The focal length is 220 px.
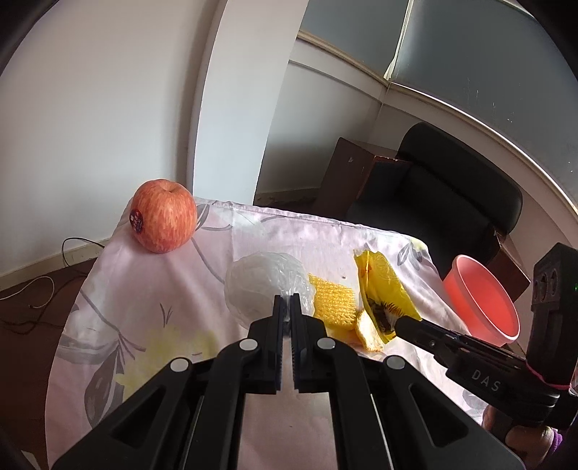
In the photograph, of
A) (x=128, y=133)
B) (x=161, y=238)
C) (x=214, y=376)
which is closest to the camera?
(x=214, y=376)

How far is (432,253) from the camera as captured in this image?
2.260ft

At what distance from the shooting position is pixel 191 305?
0.194 metres

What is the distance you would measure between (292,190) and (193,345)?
1298 mm

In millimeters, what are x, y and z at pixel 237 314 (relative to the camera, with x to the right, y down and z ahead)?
(-32, 45, 138)

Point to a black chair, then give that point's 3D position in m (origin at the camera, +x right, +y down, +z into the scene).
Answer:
(441,188), at (0.797, -0.293, 0.923)

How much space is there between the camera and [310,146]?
1227 millimetres

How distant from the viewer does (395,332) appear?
16.0 cm

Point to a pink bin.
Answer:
[484, 304]

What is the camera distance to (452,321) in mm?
248

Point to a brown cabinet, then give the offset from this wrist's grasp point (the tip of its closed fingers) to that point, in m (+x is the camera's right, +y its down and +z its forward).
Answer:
(347, 177), offset (0.239, -0.301, 0.700)

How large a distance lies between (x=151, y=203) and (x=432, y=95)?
1594 mm

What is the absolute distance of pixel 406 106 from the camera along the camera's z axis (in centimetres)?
110.5

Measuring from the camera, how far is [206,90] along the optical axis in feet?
1.676

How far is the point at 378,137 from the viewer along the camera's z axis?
140.3 centimetres

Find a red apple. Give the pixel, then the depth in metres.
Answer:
[164,221], 0.199 metres

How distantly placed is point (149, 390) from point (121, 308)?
6.22 inches

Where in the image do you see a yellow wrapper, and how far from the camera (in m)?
(383, 286), 0.182 m

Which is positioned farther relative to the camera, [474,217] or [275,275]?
[474,217]

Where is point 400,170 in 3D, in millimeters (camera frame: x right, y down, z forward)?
(553, -365, 938)

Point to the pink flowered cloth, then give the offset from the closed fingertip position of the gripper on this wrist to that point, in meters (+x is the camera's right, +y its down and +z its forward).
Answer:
(145,297), offset (-0.138, 0.016, 0.051)

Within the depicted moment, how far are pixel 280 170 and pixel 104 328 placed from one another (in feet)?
3.940
